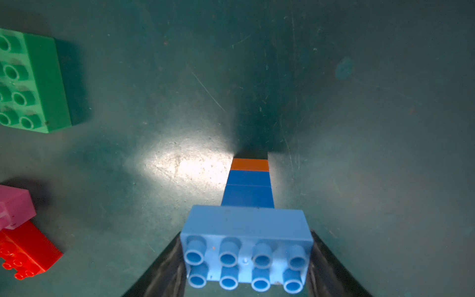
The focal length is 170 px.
> The light blue brick at <225, 227>: how long (cm)? A rough figure will do.
6 centimetres.
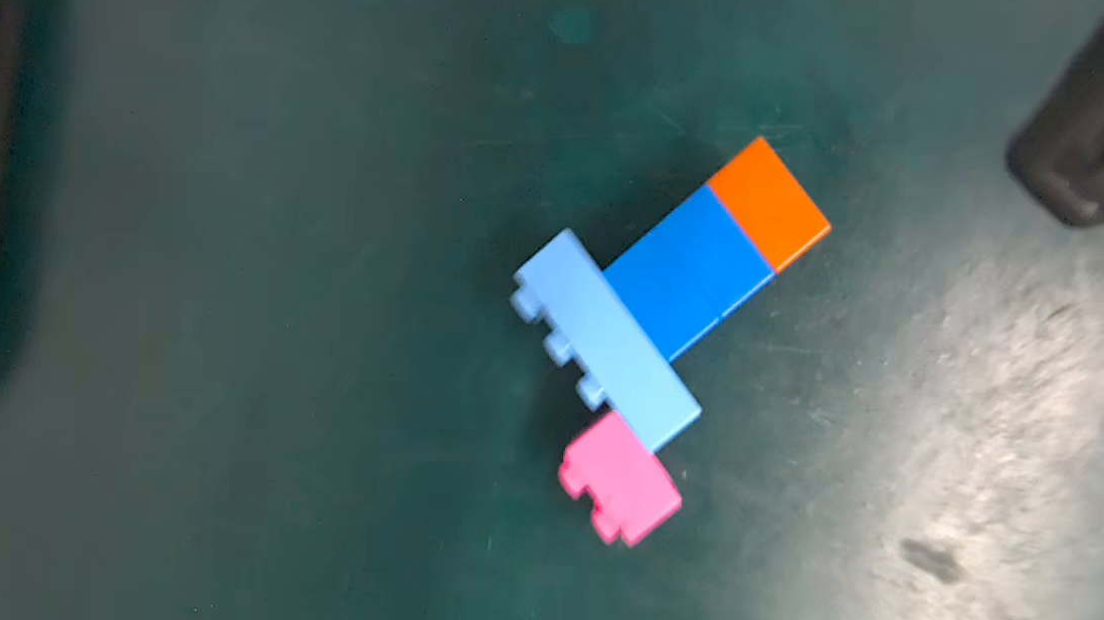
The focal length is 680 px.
> The small pink brick at <606, 461>: how long (cm)? A rough figure will do.
3 centimetres.
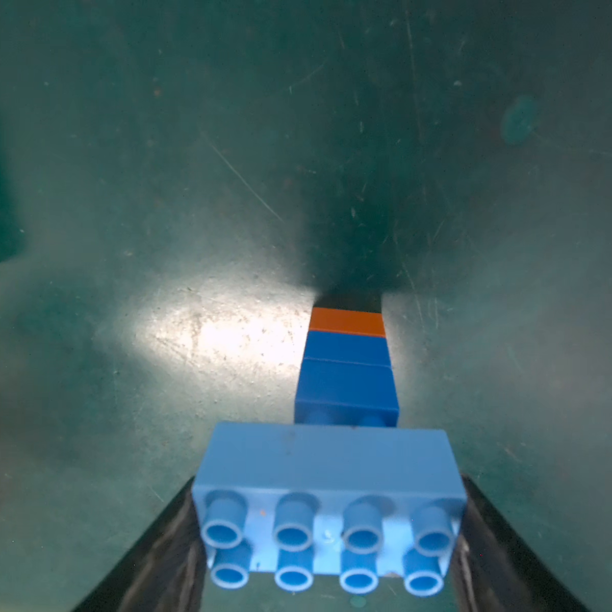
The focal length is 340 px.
> The long light-blue studded plastic brick at <319, 500>: how long (cm)? A rough figure will do.
6 centimetres.
